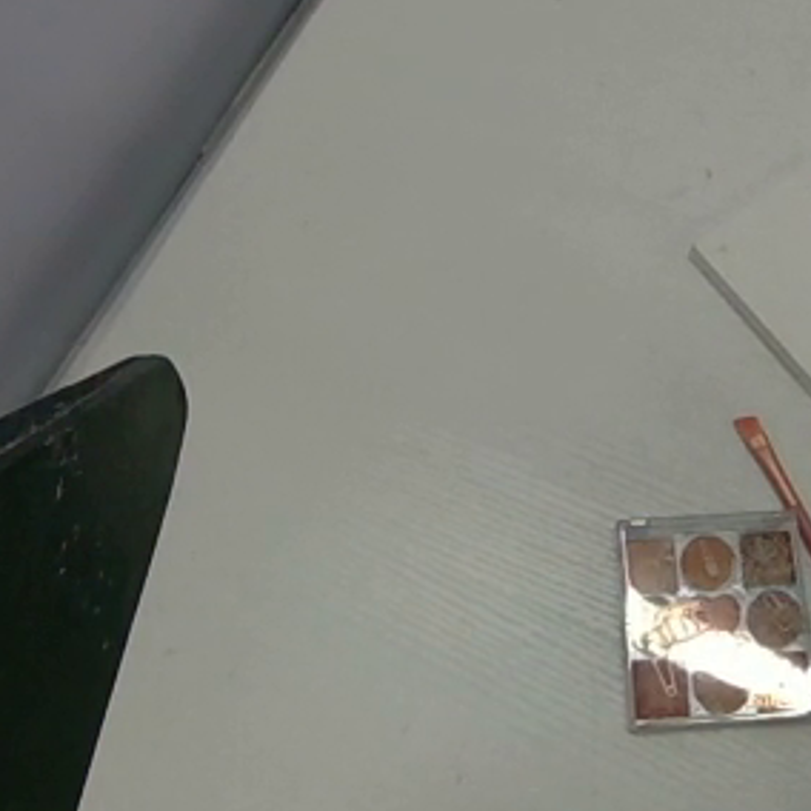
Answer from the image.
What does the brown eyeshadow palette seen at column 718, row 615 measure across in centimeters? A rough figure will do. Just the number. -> 6
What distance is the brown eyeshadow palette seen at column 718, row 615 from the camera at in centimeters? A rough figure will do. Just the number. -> 39
